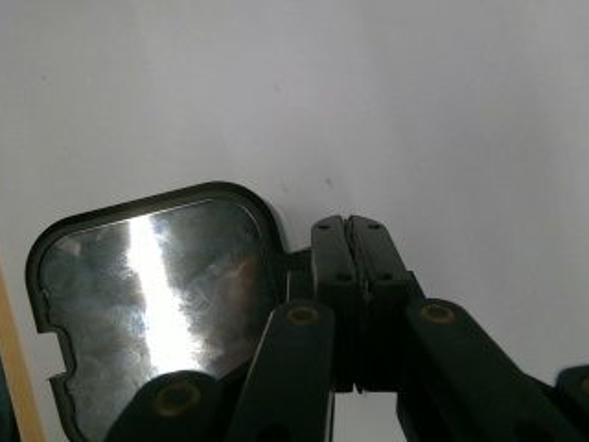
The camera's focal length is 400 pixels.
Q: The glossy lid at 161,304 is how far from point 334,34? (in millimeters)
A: 154
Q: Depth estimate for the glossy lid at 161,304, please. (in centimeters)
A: 11.5
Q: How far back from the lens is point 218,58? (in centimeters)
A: 20.1
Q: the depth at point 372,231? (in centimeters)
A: 9.7
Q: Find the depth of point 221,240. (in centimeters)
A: 11.4
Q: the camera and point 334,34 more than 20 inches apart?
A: no
